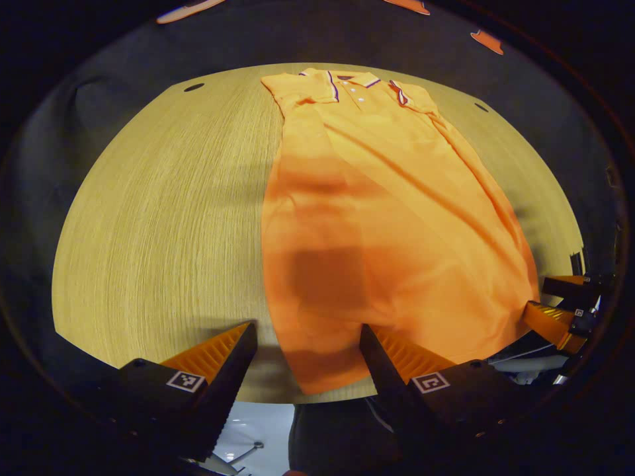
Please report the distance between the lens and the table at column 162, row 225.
It's roughly 16.6 cm from the lens.
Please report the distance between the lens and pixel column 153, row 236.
It's roughly 16.0 cm from the lens.
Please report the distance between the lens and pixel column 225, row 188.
It's roughly 18.5 cm from the lens.
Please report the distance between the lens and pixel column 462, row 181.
It's roughly 19.5 cm from the lens.
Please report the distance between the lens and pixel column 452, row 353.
It's roughly 12.2 cm from the lens.
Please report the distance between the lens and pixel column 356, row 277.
It's roughly 14.6 cm from the lens.
